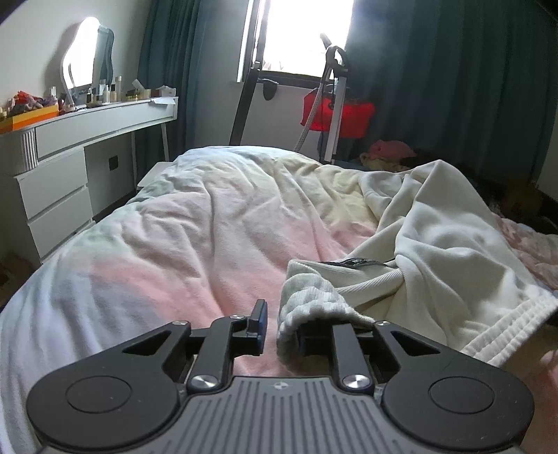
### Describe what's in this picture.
A black two-fingered gripper is over a bed with a pale pink and grey cover and a light grey knitted garment on it, with a white dressing table, dark curtains and a bright window behind.

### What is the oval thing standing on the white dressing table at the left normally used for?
It's a mirror, used for seeing your own reflection.

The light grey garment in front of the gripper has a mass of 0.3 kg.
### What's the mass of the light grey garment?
Its mass is 0.3 kg.

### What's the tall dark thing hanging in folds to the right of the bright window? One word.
Curtain

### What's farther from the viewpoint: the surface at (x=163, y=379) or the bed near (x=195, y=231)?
That would be the bed near (x=195, y=231).

